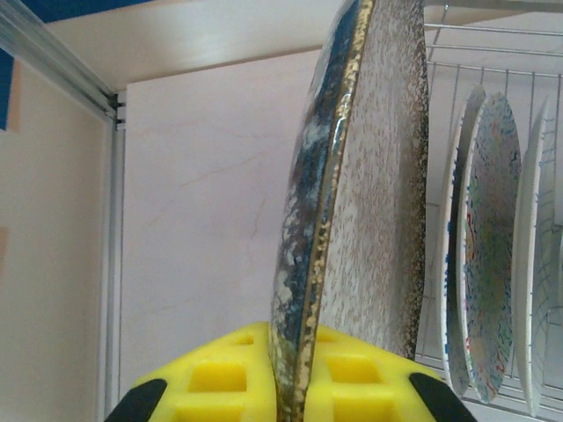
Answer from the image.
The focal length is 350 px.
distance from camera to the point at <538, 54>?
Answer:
Roughly 17.6 in.
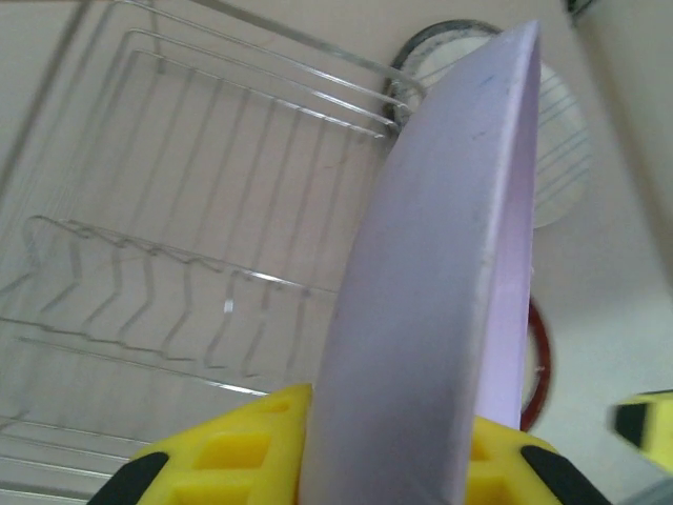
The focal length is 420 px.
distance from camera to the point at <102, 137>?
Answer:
Roughly 16.0 in.
